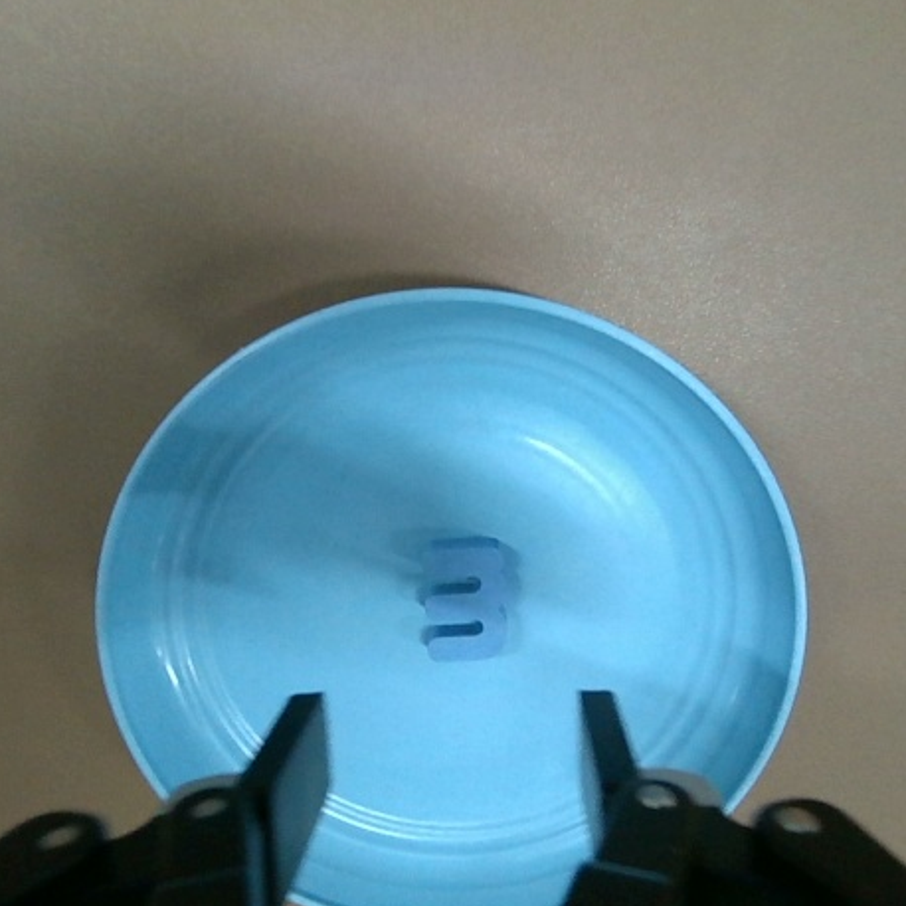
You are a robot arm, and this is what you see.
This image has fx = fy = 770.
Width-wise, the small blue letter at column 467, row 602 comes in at 0.03 m.
